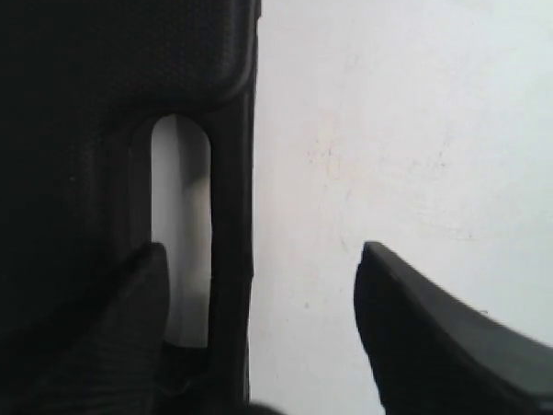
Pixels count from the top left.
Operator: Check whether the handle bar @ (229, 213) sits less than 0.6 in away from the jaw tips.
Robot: No
